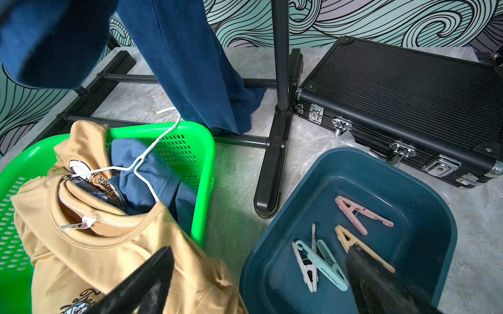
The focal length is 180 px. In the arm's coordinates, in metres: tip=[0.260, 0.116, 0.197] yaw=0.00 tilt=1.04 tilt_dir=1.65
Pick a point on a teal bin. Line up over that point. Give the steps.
Teal bin: at (272, 245)
Where the gripper would land: (274, 269)
Offset right in the picture: about 0.000 m
Offset up in the picture: about 0.026 m
Picture right, in the arm's axes = (cos(yaw), sin(yaw)) = (cos(0.00), sin(0.00)) = (1.000, 0.000)
Picture up, in the arm's axes = (-sin(yaw), cos(yaw)) = (0.000, 1.000)
Move = offset right * picture right + offset up * picture up = 0.000 * (1.000, 0.000) + 0.026 * (0.000, 1.000) = (0.000, 0.026) m
Goal = tip + move = (0.260, 0.116) + (0.000, 0.026) = (0.260, 0.142) m
Distance to move = sqrt(0.000^2 + 0.026^2) = 0.026 m
Lined up to begin with (within 0.02 m)? 0.026 >= 0.02, so no
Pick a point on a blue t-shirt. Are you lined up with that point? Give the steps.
Blue t-shirt: at (147, 174)
Where the gripper would land: (274, 269)
Offset right in the picture: about -0.180 m
Offset up in the picture: about 0.110 m
Picture right, in the arm's axes = (cos(yaw), sin(yaw)) = (cos(0.00), sin(0.00)) = (1.000, 0.000)
Picture up, in the arm's axes = (-sin(yaw), cos(yaw)) = (0.000, 1.000)
Move = offset right * picture right + offset up * picture up = -0.180 * (1.000, 0.000) + 0.110 * (0.000, 1.000) = (-0.180, 0.110) m
Goal = tip + move = (0.260, 0.116) + (-0.180, 0.110) = (0.080, 0.226) m
Distance to move = sqrt((-0.180)^2 + 0.110^2) = 0.211 m
Lined up (within 0.02 m)? 0.211 >= 0.02, so no
